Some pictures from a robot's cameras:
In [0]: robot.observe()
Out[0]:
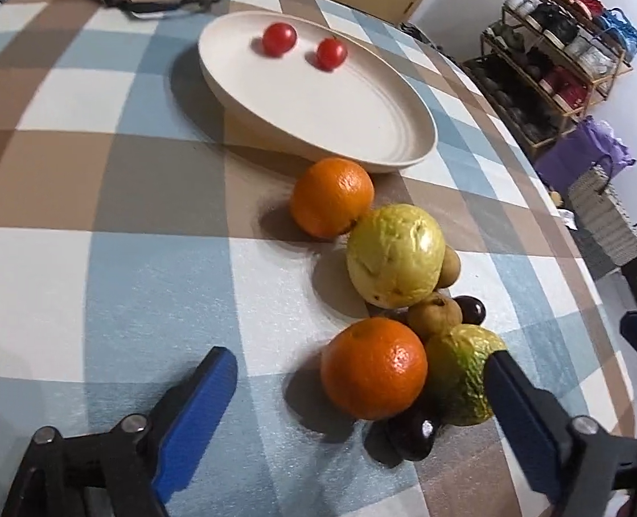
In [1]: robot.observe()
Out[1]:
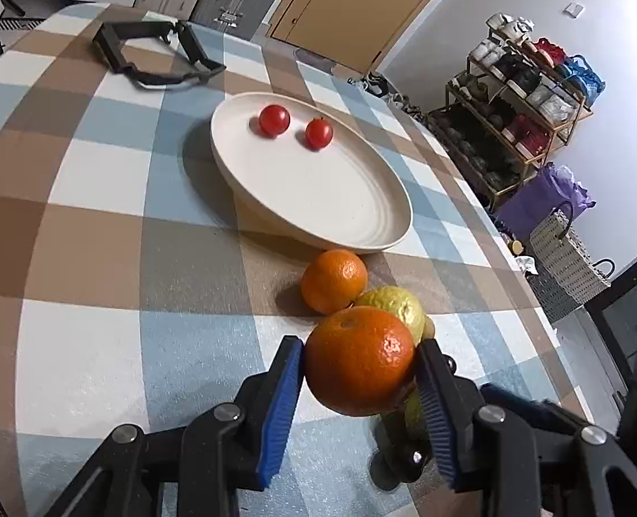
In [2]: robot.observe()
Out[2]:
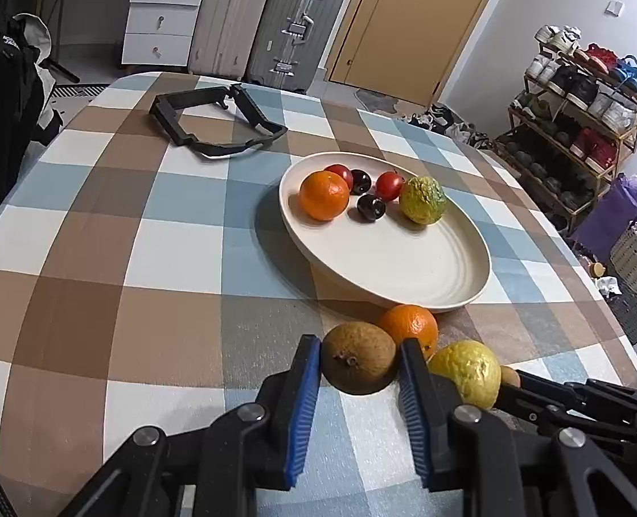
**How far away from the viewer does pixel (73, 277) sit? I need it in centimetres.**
21.4 cm

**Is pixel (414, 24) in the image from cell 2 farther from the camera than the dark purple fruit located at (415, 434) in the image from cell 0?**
Yep

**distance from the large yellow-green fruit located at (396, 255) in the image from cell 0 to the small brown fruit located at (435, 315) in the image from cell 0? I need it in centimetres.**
4.6 cm

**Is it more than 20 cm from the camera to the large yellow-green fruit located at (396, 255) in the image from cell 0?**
Nope

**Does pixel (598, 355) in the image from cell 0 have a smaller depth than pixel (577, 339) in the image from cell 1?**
Yep

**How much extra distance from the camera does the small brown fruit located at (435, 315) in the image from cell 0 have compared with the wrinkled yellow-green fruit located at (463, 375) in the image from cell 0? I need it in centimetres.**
3.9 cm

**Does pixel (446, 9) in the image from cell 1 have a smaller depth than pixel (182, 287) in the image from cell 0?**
Nope

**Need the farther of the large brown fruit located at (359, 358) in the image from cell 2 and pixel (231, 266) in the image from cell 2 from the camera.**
Pixel (231, 266) in the image from cell 2

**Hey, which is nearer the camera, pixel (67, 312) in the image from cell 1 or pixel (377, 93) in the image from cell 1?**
Pixel (67, 312) in the image from cell 1

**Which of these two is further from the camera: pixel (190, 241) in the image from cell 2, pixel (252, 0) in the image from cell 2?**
Pixel (252, 0) in the image from cell 2

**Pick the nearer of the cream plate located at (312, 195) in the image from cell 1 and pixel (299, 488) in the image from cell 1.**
Pixel (299, 488) in the image from cell 1

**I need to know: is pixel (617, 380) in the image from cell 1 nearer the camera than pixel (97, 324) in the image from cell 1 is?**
Nope

